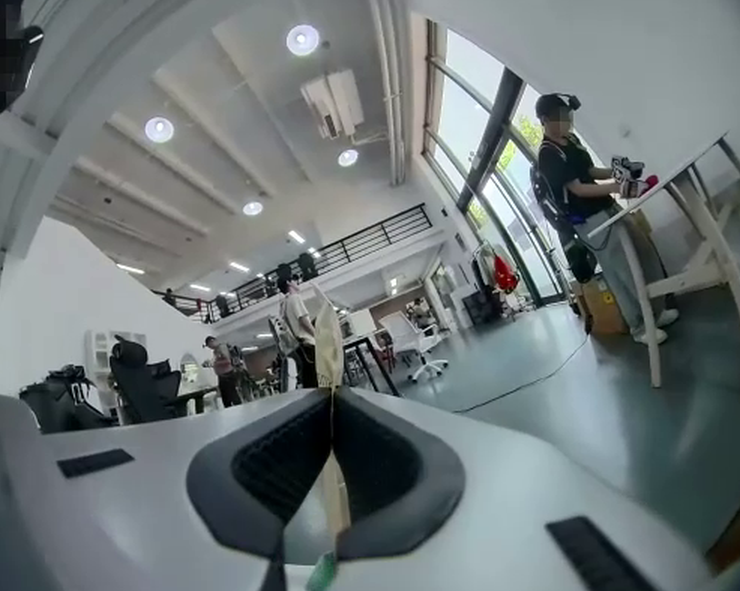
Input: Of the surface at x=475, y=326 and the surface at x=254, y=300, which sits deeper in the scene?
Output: The surface at x=254, y=300.
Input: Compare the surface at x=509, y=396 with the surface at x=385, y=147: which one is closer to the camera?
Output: The surface at x=509, y=396.
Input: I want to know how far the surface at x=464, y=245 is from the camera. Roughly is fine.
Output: 16 ft.
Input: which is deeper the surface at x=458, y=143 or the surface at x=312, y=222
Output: The surface at x=312, y=222.
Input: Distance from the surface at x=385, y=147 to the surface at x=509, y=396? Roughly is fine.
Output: 22 ft.
